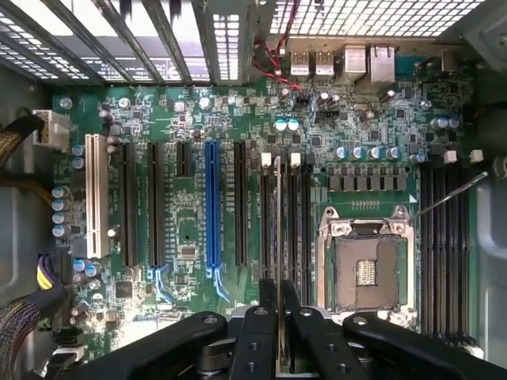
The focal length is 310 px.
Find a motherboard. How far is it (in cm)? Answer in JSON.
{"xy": [207, 191], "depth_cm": 22.2}
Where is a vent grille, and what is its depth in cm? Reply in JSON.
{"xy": [335, 17], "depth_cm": 17.6}
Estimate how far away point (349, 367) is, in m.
0.074
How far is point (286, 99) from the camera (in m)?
0.235
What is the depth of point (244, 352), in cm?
8.1
